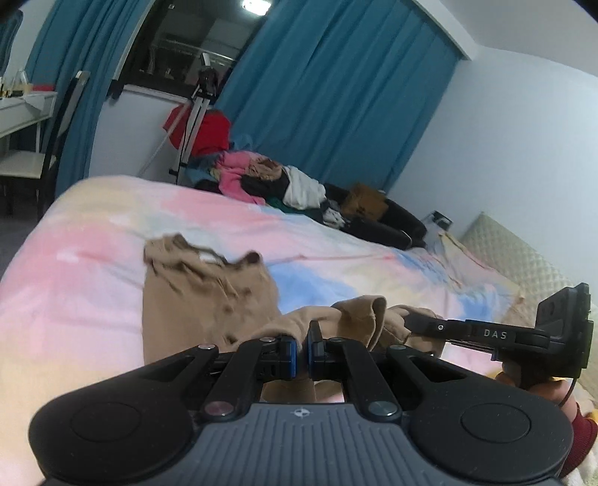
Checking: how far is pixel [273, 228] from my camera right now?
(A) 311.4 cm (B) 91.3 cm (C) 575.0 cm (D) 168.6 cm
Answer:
(B) 91.3 cm
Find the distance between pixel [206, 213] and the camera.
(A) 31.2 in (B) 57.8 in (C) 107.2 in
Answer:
(A) 31.2 in
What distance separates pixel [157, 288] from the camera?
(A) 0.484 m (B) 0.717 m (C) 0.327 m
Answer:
(A) 0.484 m
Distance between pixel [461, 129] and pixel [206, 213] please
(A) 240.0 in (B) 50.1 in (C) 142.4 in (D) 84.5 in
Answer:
(D) 84.5 in
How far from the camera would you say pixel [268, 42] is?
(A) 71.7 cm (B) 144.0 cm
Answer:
(B) 144.0 cm
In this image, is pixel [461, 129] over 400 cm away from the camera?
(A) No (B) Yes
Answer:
(A) No
